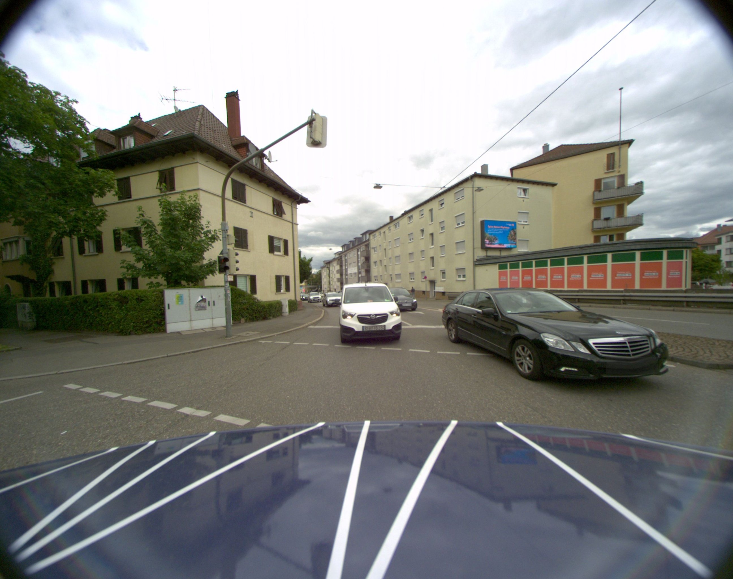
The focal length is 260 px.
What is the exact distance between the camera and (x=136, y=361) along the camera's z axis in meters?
6.78

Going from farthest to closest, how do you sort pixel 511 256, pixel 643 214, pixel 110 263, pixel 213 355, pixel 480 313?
pixel 643 214 > pixel 511 256 > pixel 110 263 > pixel 213 355 > pixel 480 313

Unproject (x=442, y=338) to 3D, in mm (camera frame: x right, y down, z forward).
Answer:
(2187, 1354, 7596)

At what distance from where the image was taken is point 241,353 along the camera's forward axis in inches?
290

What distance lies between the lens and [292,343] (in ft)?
27.9

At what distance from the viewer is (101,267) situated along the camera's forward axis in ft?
52.1

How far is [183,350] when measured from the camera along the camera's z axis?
7727mm

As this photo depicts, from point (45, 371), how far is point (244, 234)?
1150 centimetres

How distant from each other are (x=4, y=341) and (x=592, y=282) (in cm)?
3005

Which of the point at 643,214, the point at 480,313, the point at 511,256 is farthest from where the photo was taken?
the point at 643,214

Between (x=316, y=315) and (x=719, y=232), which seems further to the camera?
(x=719, y=232)

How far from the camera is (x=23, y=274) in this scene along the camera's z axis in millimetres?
17186

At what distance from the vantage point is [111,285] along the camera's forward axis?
15727mm

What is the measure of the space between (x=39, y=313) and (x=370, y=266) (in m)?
46.2

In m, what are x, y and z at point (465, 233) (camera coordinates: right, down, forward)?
(10.23, -6.21, 27.04)

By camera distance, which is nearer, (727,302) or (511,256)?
(727,302)

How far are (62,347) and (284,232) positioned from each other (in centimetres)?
1402

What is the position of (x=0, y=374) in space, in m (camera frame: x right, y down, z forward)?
(-8.63, 1.94, 6.05)

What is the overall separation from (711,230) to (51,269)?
135003mm

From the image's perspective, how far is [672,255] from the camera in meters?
14.4

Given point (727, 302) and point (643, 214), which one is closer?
point (727, 302)

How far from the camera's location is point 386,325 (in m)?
7.61

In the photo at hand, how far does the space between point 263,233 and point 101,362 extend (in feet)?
42.0
